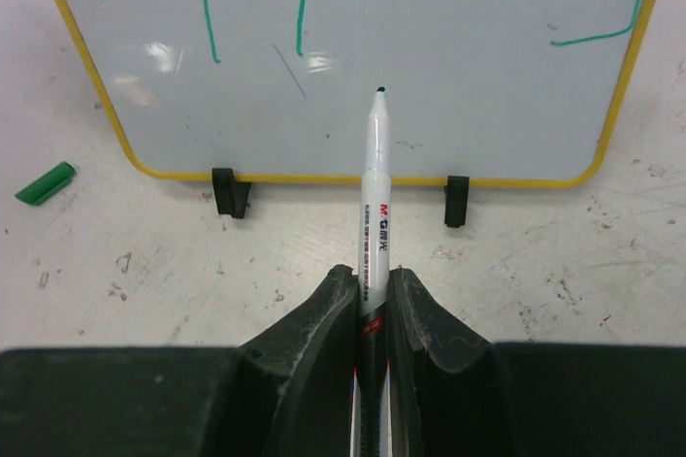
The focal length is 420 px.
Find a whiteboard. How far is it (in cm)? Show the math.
Position in the image: (240, 76)
Endpoints: (98, 88), (623, 88)
Apparent span = 623 - 98 = 525 px
Physical span ~ 29.9 cm
Distance from the camera = focal length * physical span / apparent span = 420 * 29.9 / 525 = 23.9 cm
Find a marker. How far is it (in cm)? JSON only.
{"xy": [374, 224], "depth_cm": 13.6}
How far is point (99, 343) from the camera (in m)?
0.276
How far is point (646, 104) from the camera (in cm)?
29.2
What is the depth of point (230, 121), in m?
0.258
